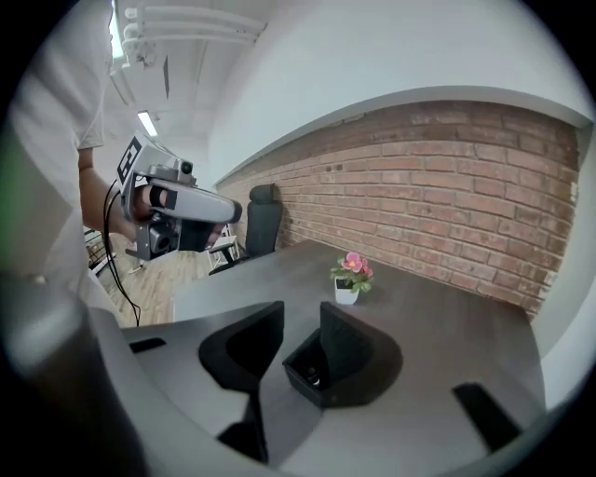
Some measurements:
Q: What's the depth of the spot at (332,143) in this frame? Measure in mm. No need to be exact.
A: about 670 mm
Q: does the spot at (375,267) sit closer to the lens than the spot at (333,157) does
A: yes
Q: What's the 3D distance the spot at (240,118) to the spot at (332,143)? Measure in mm. No need to be exact.
A: about 1267 mm
Q: How far into the scene is the spot at (238,253), counting from the camera? Measure in mm. No need to be exact.
A: about 2115 mm
Q: How far is the spot at (297,312) from me, looking through this camera? Measure in mm. No need to be exact.
A: about 393 mm
